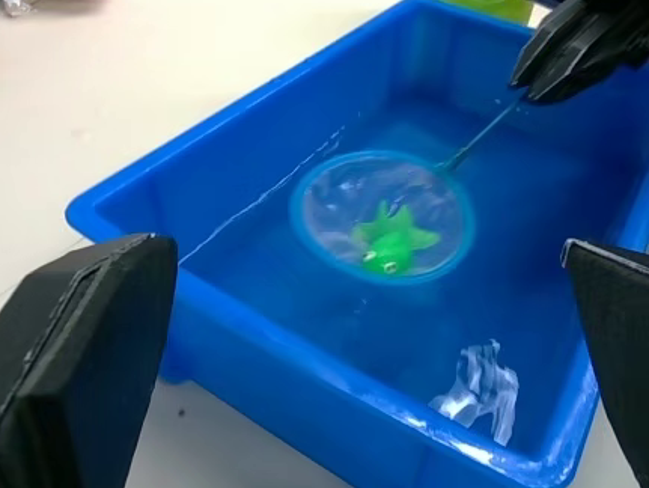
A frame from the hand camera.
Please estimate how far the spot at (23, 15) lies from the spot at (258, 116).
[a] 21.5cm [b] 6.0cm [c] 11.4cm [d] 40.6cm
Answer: [d] 40.6cm
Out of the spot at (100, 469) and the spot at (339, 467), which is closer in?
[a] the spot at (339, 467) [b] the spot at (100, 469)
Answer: [b] the spot at (100, 469)
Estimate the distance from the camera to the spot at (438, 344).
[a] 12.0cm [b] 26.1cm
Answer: [b] 26.1cm
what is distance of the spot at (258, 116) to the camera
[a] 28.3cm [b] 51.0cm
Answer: [a] 28.3cm
